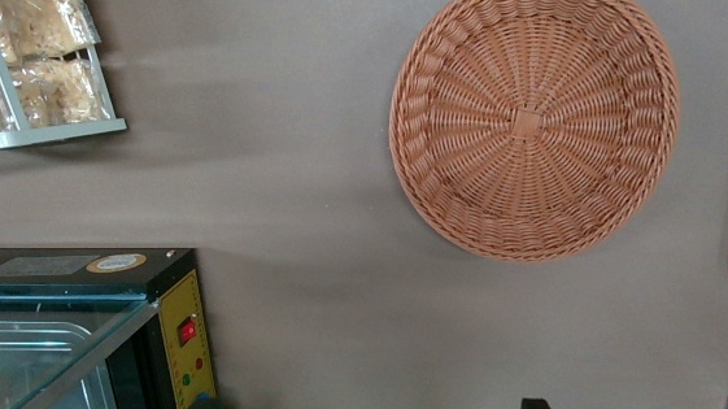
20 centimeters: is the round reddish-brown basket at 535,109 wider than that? Yep.
